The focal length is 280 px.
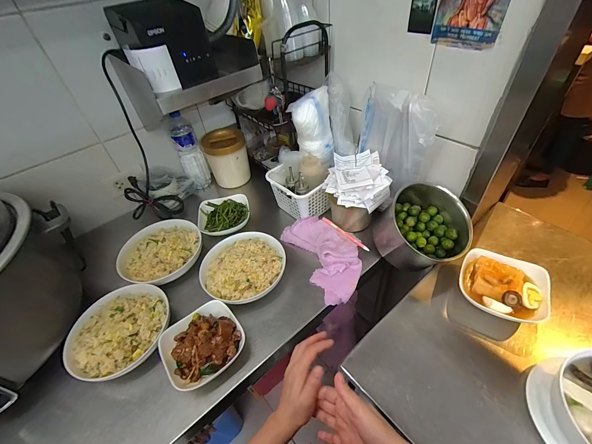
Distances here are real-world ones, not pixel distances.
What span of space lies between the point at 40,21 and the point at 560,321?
129.3cm

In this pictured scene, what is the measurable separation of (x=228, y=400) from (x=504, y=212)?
0.812m

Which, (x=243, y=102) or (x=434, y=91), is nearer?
(x=434, y=91)

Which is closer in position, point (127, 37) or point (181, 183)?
point (127, 37)

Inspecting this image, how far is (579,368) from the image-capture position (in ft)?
1.377

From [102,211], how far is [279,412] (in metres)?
0.749

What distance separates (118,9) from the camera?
20.83 inches

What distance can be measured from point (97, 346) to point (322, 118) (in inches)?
27.59

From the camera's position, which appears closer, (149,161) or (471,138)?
(471,138)

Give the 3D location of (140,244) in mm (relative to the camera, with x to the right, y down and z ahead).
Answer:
(-402, 58, 723)

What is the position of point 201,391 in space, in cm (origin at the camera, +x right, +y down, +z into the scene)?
(-17.4, 31.4, 51.6)

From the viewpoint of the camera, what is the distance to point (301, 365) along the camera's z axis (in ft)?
1.454

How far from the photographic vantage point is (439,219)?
2.295ft

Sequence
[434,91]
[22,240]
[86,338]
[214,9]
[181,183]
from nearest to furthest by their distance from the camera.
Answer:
[22,240], [86,338], [434,91], [214,9], [181,183]

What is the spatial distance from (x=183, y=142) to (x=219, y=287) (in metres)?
0.486

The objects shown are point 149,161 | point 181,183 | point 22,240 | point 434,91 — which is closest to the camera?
point 22,240

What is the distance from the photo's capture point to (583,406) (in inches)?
15.30

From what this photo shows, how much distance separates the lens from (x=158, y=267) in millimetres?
687

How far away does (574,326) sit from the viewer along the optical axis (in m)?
0.527

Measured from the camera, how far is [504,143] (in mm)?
543

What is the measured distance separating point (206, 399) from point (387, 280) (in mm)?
678

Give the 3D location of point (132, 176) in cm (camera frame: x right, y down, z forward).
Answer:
(-50.2, -13.8, 85.7)

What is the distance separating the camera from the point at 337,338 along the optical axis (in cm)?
79.7
